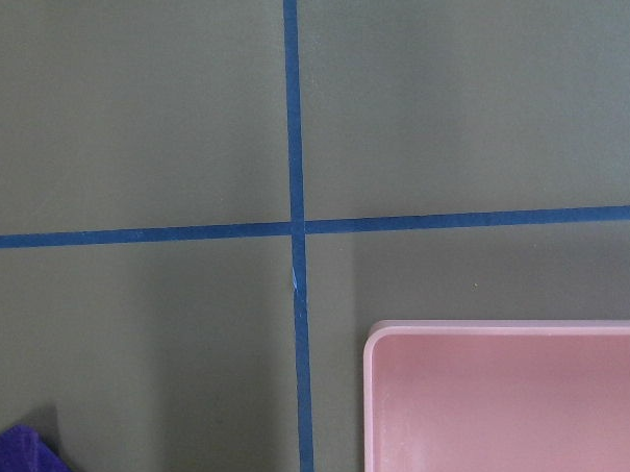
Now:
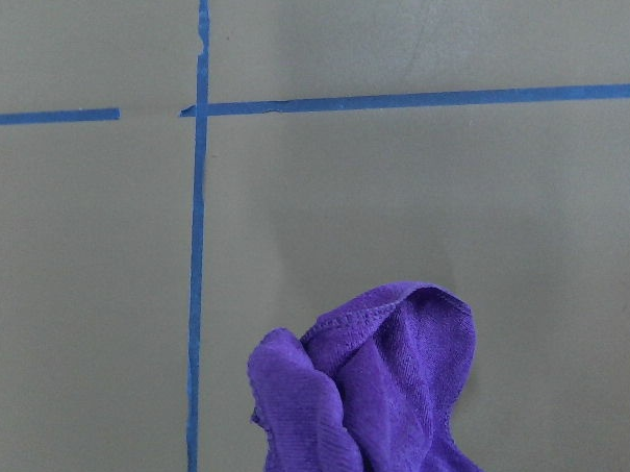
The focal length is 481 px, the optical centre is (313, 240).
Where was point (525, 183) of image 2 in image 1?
[91, 322]
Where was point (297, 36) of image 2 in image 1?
out of view
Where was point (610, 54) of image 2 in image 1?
[164, 198]
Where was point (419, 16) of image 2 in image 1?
out of view
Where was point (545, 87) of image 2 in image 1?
[107, 229]
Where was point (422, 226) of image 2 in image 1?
[0, 366]
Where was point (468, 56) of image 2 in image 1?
[38, 199]
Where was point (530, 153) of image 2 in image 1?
[95, 293]
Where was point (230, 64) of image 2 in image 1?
out of view
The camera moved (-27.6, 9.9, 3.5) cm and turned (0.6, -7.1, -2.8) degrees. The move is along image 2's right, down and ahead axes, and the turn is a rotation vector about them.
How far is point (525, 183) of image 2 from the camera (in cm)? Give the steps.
In image 1: (91, 322)
Lens distortion: small
Corrected for the turn = (91, 322) rotated by (-0.6, 7.1, 2.8) degrees = (156, 314)
Disparity in x = 156 - 525 = -369 px
Pixels from centre = 156 - 313 = -157 px
Depth = (focal length * move right - pixels from centre * move ahead) / disparity = (481 * (-27.6) - (-157) * 3.5) / (-369) = (-13275.6 - (-549.5)) / (-369) = -12726.1 / (-369) = 34.5 cm
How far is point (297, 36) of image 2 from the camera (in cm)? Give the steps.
In image 1: out of view, so can't triangulate
Depth by eye ~ 37.8 cm
